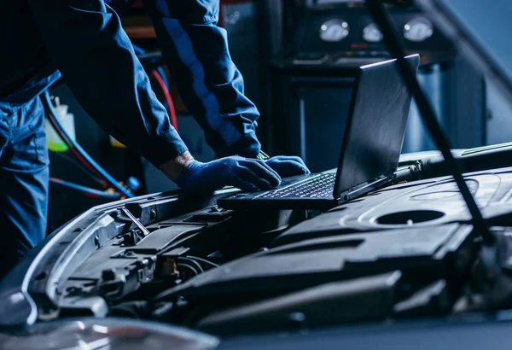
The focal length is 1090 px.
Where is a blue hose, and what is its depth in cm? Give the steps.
Position in the image: (82, 150)
Edge pixels: (44, 90), (128, 197)
Apparent span = sqrt((128 - 44)^2 + (197 - 90)^2) = 136 px
True span ≈ 39.2 cm
Distance from the camera = focal length * true span / apparent span = 1090 * 39.2 / 136 = 314.2 cm
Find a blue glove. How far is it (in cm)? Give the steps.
Position in the image: (228, 175)
Edge pixels: (177, 178), (277, 174)
Apparent span = sqrt((277 - 177)^2 + (178 - 174)^2) = 100 px
True span ≈ 18.5 cm
Distance from the camera = focal length * true span / apparent span = 1090 * 18.5 / 100 = 201.7 cm
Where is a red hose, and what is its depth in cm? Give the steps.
Position in the image: (167, 97)
Edge pixels: (155, 70), (177, 130)
Apparent span = sqrt((177 - 155)^2 + (130 - 70)^2) = 64 px
True span ≈ 18.5 cm
Distance from the camera = focal length * true span / apparent span = 1090 * 18.5 / 64 = 315.1 cm
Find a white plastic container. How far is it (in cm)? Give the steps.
Position in the image: (65, 124)
Edge pixels: (56, 151), (64, 104)
Apparent span = sqrt((64 - 56)^2 + (151 - 104)^2) = 48 px
True span ≈ 14.7 cm
Distance from the camera = focal length * true span / apparent span = 1090 * 14.7 / 48 = 333.8 cm
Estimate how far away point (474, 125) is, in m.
3.356
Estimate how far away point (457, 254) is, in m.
1.563
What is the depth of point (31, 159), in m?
2.451
